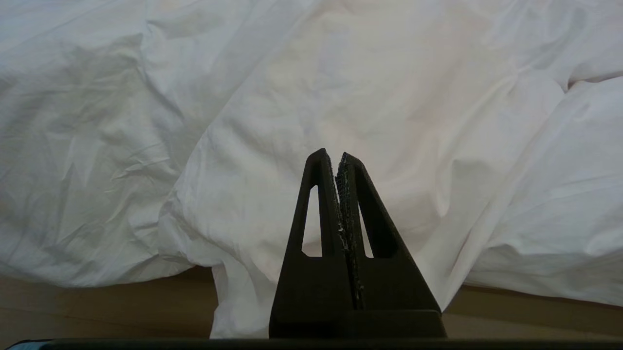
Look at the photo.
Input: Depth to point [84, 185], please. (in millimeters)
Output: Approximately 340mm.
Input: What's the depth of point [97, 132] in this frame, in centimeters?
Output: 33.9cm, roughly.
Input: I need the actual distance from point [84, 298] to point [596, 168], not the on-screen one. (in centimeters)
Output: 106.5cm
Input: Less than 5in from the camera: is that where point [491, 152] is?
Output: No.
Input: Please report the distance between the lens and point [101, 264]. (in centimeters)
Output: I'd say 35.6cm.
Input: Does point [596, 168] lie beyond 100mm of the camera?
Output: Yes.
